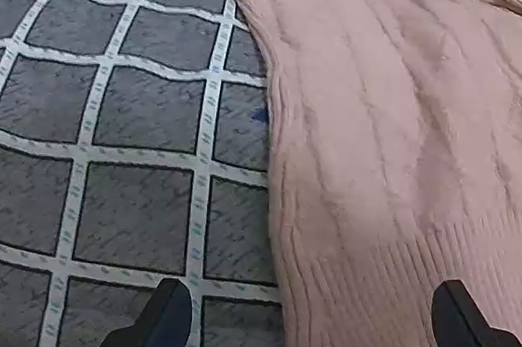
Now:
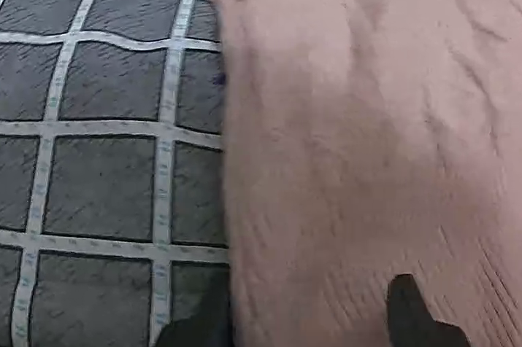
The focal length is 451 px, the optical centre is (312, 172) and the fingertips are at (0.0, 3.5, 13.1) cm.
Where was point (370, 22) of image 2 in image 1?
[407, 61]
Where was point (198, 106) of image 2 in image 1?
[234, 140]
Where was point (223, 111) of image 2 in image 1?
[260, 147]
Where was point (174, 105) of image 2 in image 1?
[211, 138]
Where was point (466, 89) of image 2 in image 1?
[494, 137]
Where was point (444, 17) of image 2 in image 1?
[475, 61]
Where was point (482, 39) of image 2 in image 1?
[510, 84]
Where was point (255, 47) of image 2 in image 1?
[294, 83]
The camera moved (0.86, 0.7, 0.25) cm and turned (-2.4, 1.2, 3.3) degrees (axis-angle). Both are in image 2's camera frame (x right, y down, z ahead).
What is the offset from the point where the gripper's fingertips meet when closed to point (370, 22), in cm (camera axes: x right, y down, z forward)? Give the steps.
Match in image 1: (407, 61)
Lens distortion: small
With the camera's turn undone = (407, 61) rotated by (2.4, -1.2, -3.3) degrees = (391, 36)
Parallax in x = 391 - 370 = 21 px
Pixels from centre = 391 - 312 = 79 px
Depth = (focal length × move right - pixels from centre × move ahead) / parallax = (451 × 0.86 - 79 × 0.25) / 21 = (387.86 - 19.75) / 21 = 368.11 / 21 = 17.5 cm
Right of the camera ≈ 2.3 cm
Down from the camera ≈ -6.1 cm
Offset = (right, down, depth) - fingertips = (2.3, -6.1, 17.5) - (0.0, 3.5, 13.1) = (2.3, -9.6, 4.4) cm
Would closing now pinch that exact spot? no
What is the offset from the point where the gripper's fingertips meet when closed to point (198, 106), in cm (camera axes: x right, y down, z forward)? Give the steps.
Match in image 1: (234, 140)
Lens distortion: too large to triangulate
Estimated depth ≈ 15.0 cm
Right of the camera ≈ -3.9 cm
Down from the camera ≈ -2.3 cm
Offset = (right, down, depth) - fingertips = (-3.9, -2.3, 15.0) - (0.0, 3.5, 13.1) = (-3.9, -5.8, 1.9) cm
Would closing now pinch that exact spot? no
